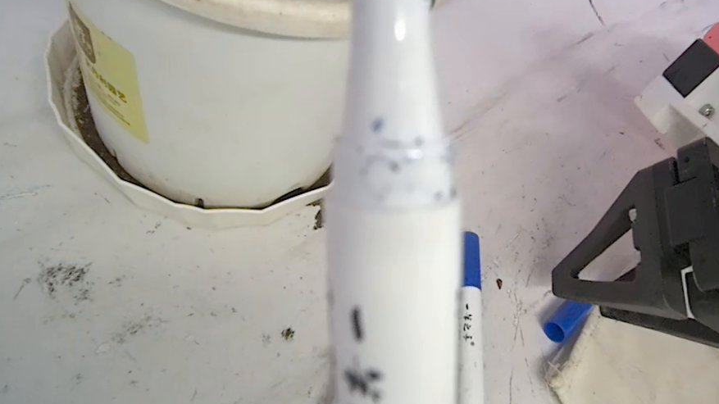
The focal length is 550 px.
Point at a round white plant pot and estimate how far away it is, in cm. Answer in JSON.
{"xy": [214, 59], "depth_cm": 18.8}
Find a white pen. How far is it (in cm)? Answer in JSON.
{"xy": [394, 213], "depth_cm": 4.9}
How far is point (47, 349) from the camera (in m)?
0.226
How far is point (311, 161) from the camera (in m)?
0.273
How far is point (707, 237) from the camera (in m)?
0.226
